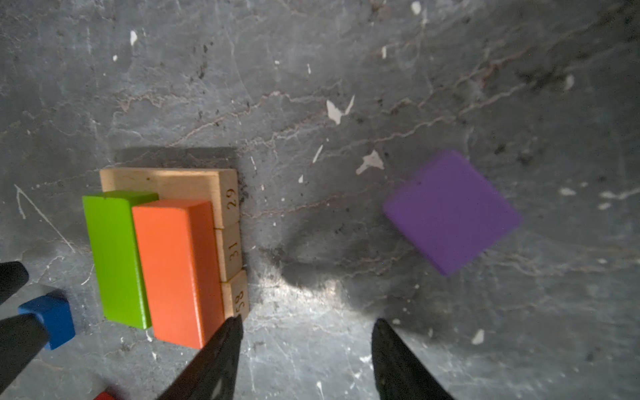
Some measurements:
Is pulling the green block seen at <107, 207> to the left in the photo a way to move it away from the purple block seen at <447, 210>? Yes.
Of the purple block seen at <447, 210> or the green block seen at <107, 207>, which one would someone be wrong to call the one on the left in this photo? The purple block.
